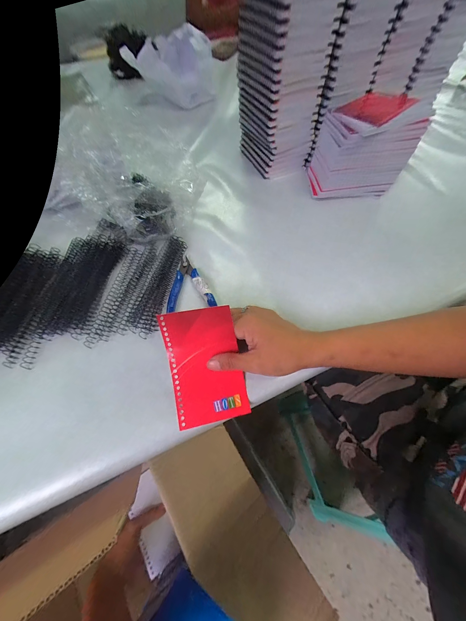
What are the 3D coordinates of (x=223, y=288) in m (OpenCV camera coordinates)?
(-0.014, -0.032, 0.339)

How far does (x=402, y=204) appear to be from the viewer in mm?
439

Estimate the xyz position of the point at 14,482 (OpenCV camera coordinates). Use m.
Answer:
(-0.213, 0.167, 0.225)

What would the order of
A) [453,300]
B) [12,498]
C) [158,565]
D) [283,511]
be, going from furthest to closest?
[283,511], [158,565], [453,300], [12,498]

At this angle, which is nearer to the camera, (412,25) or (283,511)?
(412,25)

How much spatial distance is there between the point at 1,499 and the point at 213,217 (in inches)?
16.95

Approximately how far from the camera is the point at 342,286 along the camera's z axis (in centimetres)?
34.1

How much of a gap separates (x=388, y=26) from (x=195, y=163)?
0.356 meters

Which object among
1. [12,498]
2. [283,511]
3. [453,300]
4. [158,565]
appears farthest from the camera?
[283,511]

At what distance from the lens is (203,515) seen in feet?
1.080

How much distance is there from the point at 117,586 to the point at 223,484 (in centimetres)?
16.2

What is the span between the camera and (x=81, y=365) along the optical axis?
28.0 centimetres

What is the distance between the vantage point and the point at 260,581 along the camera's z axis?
0.994ft

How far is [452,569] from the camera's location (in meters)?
0.158

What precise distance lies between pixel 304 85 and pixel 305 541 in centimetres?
121.4

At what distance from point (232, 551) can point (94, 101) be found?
105.0cm

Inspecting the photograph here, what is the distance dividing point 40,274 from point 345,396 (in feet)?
1.687

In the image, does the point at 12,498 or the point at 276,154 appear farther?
the point at 276,154

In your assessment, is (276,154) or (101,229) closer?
(101,229)

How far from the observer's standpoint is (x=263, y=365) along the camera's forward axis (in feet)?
0.781

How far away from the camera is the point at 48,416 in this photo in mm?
250

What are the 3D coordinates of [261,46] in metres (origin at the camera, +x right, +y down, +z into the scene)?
(0.040, -0.379, 0.332)

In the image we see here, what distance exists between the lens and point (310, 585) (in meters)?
0.319
